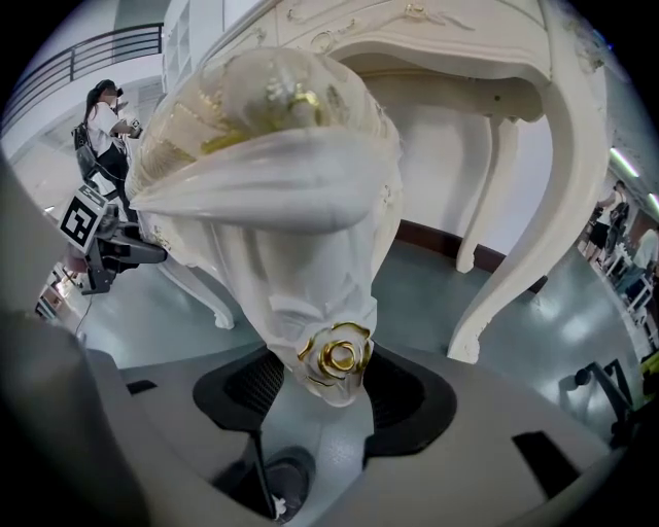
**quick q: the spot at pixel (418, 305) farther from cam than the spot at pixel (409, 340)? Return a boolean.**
true

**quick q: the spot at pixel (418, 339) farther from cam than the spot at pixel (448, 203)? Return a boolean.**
false

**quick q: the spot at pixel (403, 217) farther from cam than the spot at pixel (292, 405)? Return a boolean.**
true

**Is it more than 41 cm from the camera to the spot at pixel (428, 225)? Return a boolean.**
true

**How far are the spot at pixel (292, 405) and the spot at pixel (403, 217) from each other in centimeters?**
73.4

